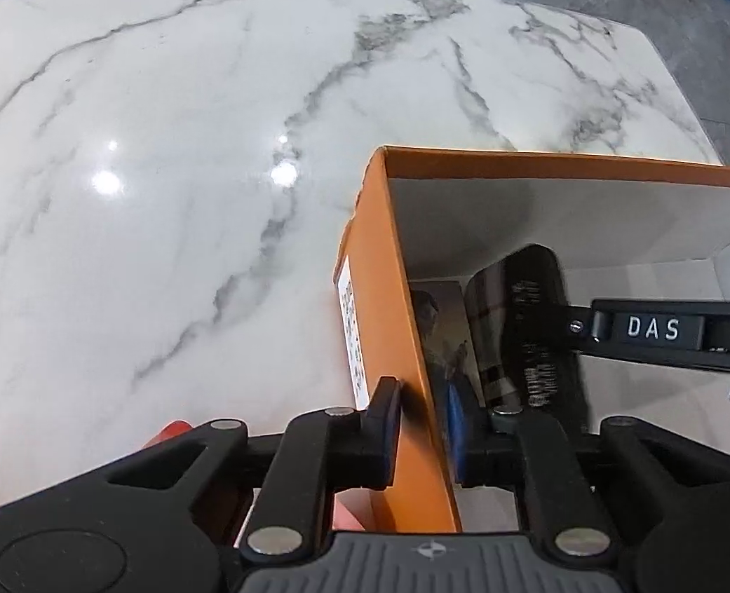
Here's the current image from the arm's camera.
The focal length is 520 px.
- the picture card at (440, 329) camera depth: 26.1cm
- distance camera to point (396, 34): 39.0cm
- sensor-to-orange box at (583, 167) distance: 21.0cm
- depth to point (118, 404): 24.1cm
- point (439, 479) z distance from camera: 13.8cm
- less depth (point (81, 189) vs point (531, 188)): point (531, 188)
